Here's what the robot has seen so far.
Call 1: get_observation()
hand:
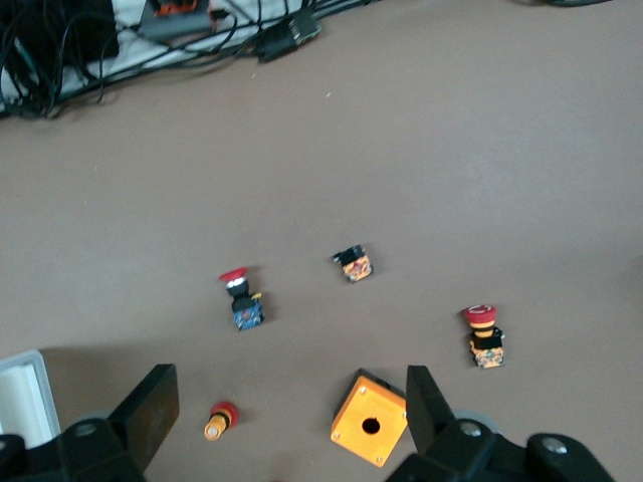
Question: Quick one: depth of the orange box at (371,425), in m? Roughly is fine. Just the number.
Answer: 0.47

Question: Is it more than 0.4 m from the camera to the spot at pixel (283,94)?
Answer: yes

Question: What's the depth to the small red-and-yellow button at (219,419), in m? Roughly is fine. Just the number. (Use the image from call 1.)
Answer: 0.51

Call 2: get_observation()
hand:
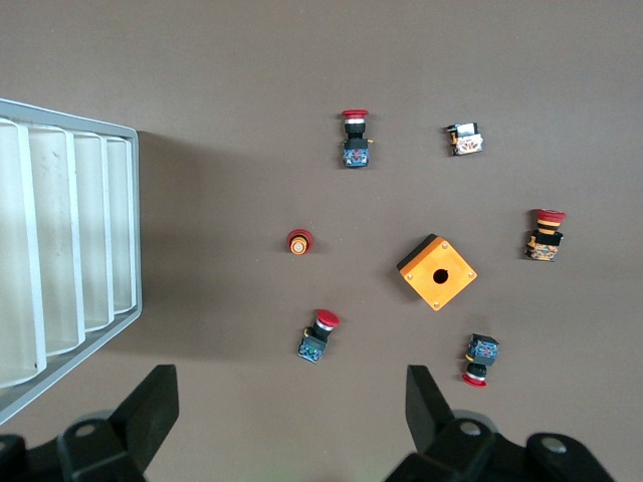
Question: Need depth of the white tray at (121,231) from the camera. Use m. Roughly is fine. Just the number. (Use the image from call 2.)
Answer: 0.55

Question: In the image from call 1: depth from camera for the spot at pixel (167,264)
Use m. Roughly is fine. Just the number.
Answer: 0.54

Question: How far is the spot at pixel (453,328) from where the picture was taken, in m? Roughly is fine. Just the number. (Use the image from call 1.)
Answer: 0.51

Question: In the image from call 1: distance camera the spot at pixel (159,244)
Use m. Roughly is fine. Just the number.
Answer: 0.54

